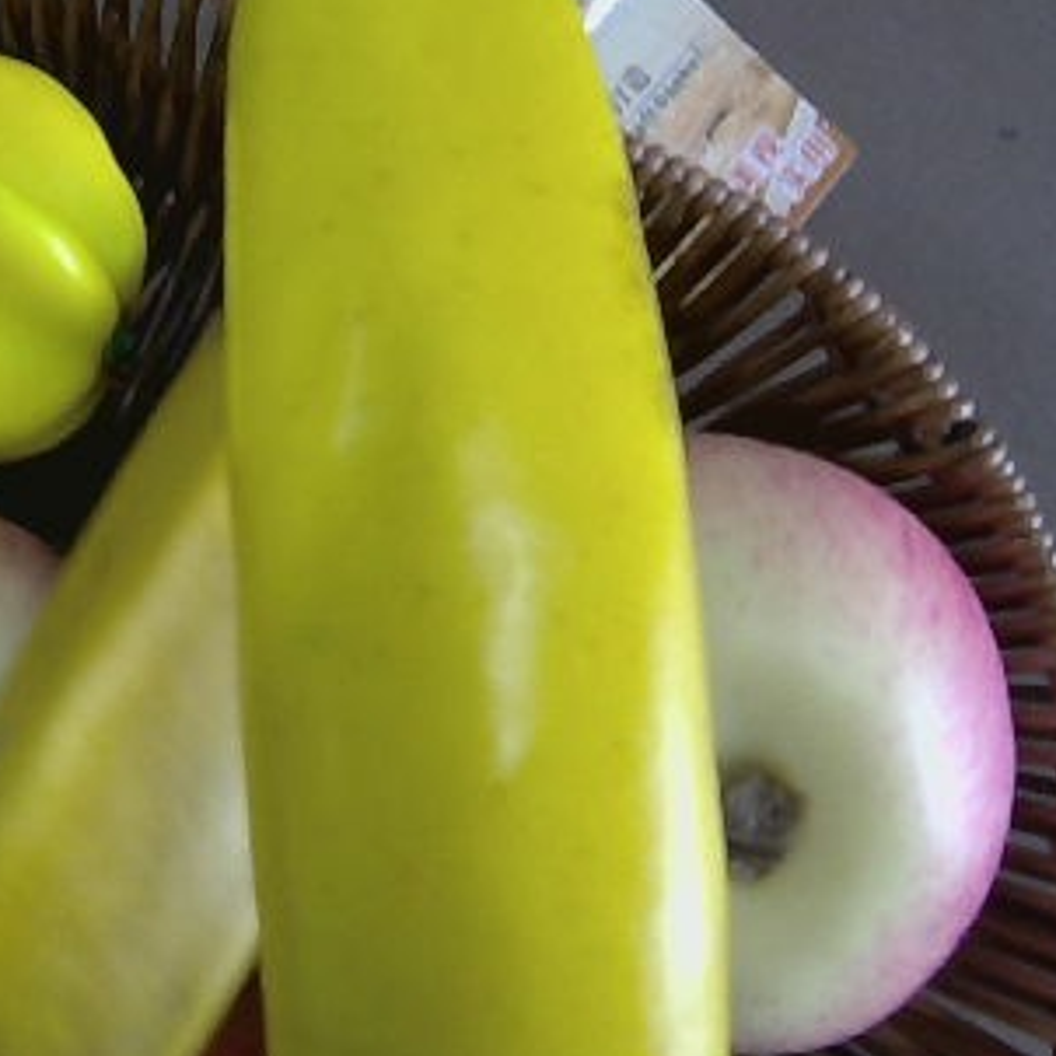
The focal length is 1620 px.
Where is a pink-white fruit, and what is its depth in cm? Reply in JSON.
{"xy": [865, 753], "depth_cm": 19.2}
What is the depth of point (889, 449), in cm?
24.2
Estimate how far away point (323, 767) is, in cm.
11.7
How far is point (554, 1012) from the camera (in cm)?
11.0
